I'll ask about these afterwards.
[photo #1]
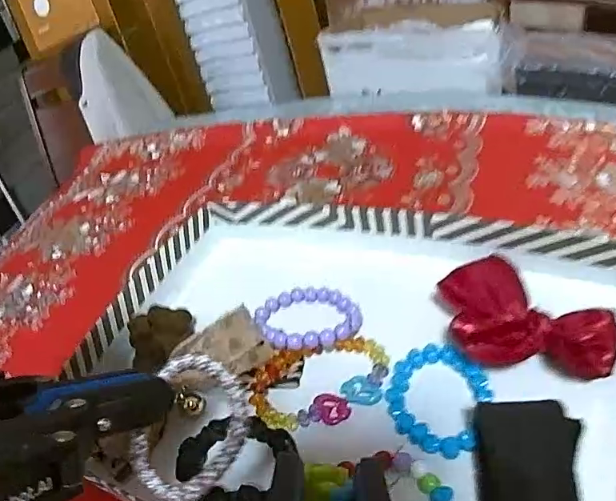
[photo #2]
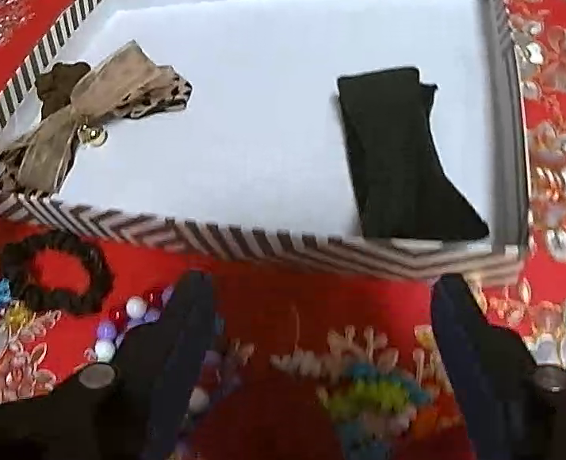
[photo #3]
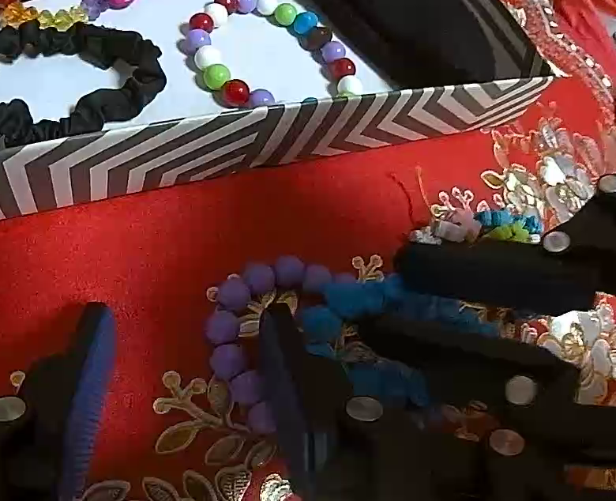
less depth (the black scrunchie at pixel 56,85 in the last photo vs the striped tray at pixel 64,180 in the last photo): striped tray
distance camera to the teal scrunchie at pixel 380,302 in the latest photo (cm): 14
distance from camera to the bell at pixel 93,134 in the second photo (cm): 29
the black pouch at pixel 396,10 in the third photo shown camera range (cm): 18
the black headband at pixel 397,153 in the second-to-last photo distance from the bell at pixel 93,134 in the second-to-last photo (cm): 19
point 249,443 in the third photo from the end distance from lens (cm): 24
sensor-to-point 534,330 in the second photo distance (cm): 18
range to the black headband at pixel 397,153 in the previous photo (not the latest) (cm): 20
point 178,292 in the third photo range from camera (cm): 13
